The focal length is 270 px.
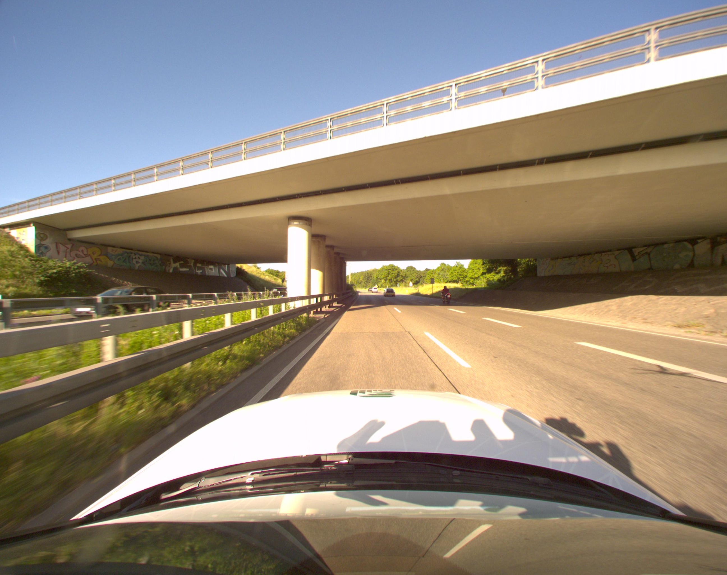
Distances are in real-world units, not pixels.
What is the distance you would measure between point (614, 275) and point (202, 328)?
93.4 ft

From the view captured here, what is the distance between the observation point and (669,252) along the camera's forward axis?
1928 cm

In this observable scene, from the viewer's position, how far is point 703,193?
1011cm

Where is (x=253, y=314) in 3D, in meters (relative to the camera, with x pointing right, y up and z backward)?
(-3.69, -0.91, -8.74)

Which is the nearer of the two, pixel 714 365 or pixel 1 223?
pixel 714 365

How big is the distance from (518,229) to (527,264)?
23997 mm

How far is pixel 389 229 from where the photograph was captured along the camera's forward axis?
17656 millimetres

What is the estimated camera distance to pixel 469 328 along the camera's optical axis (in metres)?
9.95

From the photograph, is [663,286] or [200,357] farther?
[663,286]

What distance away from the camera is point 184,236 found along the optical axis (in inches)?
865

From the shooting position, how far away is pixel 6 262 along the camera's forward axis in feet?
63.7

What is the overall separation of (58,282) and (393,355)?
1120 inches

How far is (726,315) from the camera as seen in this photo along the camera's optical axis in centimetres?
1021

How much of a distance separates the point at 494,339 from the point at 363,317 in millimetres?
7838

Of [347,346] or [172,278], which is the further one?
[172,278]

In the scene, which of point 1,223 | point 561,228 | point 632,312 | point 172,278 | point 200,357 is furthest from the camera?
point 172,278

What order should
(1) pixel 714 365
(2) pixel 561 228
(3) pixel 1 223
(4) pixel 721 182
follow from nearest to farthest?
(1) pixel 714 365 → (4) pixel 721 182 → (2) pixel 561 228 → (3) pixel 1 223

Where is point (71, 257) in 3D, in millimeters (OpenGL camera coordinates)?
(-27400, 2620, -25110)

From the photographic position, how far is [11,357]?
2029 mm

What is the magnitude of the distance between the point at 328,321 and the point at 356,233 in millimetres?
8181

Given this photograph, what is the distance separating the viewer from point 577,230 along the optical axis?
668 inches

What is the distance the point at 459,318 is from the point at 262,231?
1425 cm

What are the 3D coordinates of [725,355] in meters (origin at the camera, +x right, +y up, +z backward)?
(7.35, -1.42, -5.59)
